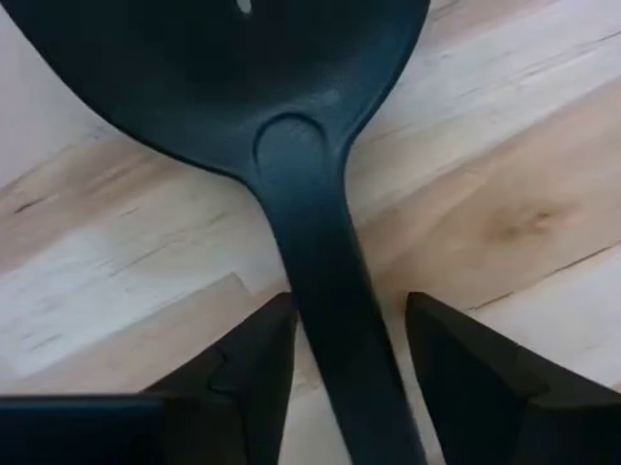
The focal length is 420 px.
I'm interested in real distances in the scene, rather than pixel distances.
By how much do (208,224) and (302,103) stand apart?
3.4cm

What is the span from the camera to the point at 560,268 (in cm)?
9.8

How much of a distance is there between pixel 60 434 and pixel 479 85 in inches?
3.38

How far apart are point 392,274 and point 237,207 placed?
0.039 meters

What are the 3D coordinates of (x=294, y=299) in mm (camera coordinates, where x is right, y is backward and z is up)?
(-4, -91, -14)

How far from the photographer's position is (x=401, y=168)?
3.49 inches

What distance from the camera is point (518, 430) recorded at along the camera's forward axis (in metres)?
0.058

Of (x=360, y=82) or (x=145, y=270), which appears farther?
(x=145, y=270)

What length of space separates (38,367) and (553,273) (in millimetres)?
131

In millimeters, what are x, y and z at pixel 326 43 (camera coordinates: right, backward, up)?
(3, -74, 33)

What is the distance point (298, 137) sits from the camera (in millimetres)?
78

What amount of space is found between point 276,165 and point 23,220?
0.193 ft

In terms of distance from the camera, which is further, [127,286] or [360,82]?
[127,286]

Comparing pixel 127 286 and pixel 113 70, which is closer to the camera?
pixel 113 70

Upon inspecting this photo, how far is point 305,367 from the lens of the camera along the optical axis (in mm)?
109

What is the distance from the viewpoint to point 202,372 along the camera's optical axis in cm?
6.4

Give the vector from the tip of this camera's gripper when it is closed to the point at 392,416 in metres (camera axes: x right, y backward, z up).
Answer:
(0.009, 0.010, -0.024)

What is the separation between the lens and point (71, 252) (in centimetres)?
9.5

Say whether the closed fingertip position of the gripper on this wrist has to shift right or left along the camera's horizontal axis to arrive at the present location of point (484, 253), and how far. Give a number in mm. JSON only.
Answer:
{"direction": "right", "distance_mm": 30}

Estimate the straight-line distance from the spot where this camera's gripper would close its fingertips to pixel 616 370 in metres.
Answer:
0.073

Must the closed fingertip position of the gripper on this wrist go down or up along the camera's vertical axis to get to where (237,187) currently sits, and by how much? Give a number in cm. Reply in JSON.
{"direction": "up", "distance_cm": 3.0}

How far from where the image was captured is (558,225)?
0.094 meters

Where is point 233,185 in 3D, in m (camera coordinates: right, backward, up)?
(-0.016, -0.090, 0.010)

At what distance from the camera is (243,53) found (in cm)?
7.4

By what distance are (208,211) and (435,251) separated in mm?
52
